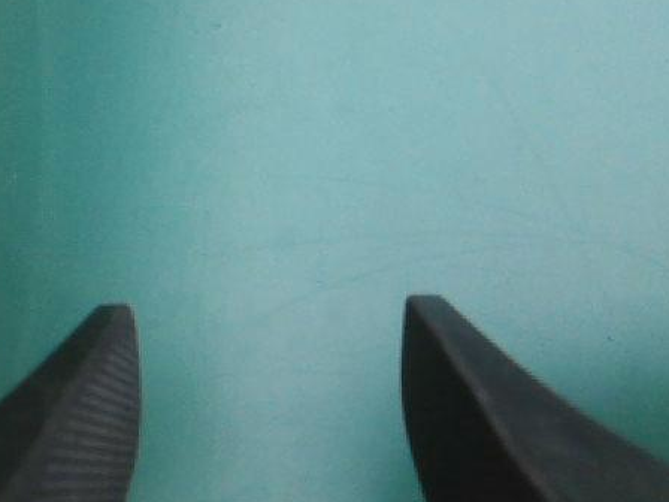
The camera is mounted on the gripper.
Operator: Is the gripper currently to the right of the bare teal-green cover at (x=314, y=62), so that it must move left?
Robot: No
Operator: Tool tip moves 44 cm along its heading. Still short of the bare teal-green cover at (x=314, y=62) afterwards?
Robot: No
